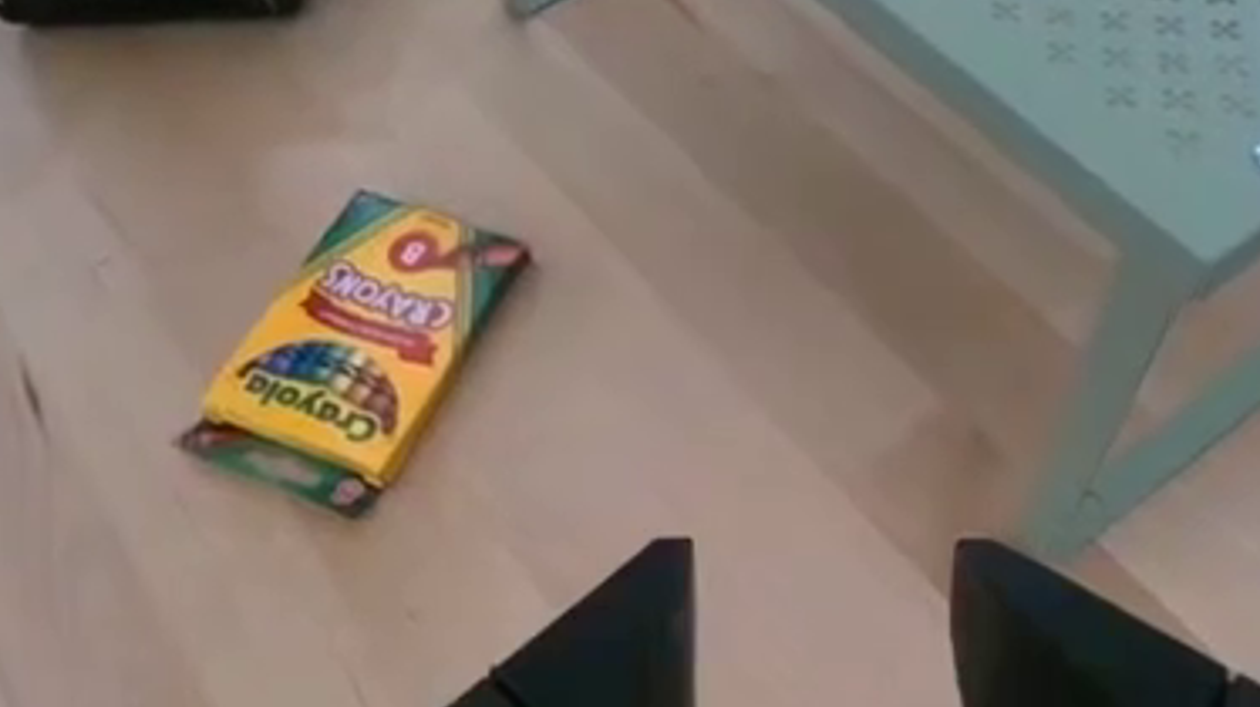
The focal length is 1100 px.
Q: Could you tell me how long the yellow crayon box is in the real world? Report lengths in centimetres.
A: 11.1 centimetres.
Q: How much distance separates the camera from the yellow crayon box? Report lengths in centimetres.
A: 35.7 centimetres.
